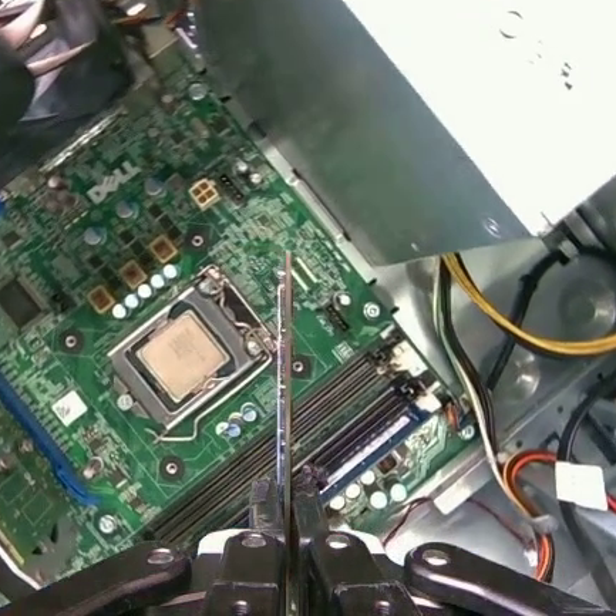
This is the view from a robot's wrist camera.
Operator: Quick one: is the processor socket seen at (181, 357) under 0.04m wide? (yes/no)
Robot: no
